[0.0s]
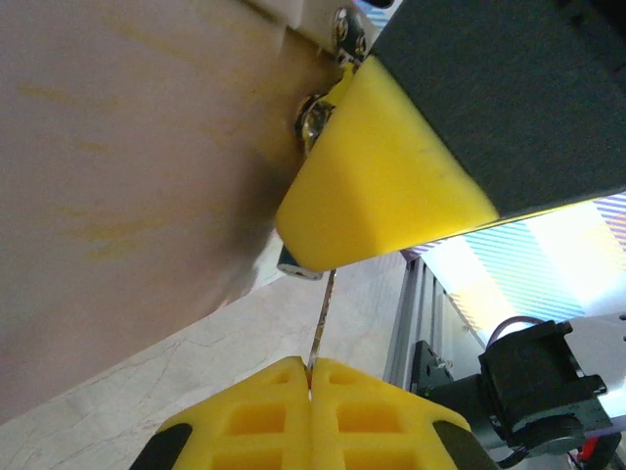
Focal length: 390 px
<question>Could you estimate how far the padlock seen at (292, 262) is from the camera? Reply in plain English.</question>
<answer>The camera sees the padlock seen at (292, 262) at a depth of 8.7cm.</answer>
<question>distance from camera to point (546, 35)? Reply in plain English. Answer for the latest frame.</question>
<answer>Point (546, 35) appears at a camera distance of 6.6cm.</answer>
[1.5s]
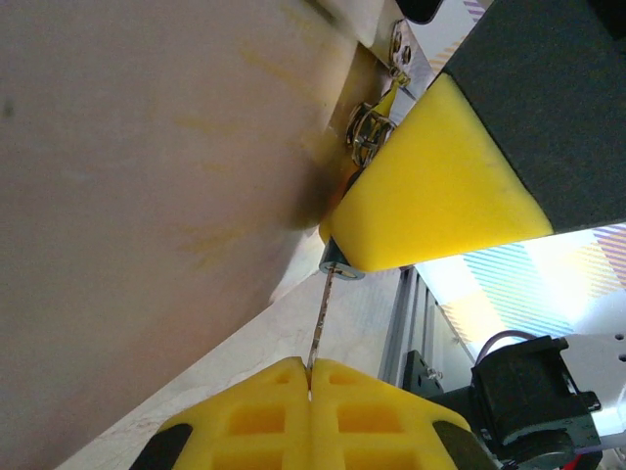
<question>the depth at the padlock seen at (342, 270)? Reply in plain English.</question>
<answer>The padlock seen at (342, 270) has a depth from the camera of 9.5cm.</answer>
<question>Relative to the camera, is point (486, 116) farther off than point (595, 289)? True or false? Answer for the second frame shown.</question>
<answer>False</answer>
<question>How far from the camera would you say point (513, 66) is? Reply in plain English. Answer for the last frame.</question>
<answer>From the lens, point (513, 66) is about 7.2cm away.</answer>
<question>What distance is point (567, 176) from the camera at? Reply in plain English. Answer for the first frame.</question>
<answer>From the lens, point (567, 176) is about 6.6cm away.</answer>
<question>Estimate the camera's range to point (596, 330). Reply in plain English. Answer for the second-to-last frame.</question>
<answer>Measured from the camera, point (596, 330) is 29.0cm away.</answer>
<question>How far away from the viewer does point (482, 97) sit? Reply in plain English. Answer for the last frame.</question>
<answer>The photo places point (482, 97) at a depth of 7.1cm.</answer>
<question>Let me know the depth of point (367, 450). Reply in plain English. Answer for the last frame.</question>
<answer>From the lens, point (367, 450) is about 5.9cm away.</answer>
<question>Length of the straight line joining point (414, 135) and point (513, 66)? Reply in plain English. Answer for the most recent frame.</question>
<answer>Point (414, 135) and point (513, 66) are 2.2cm apart.</answer>
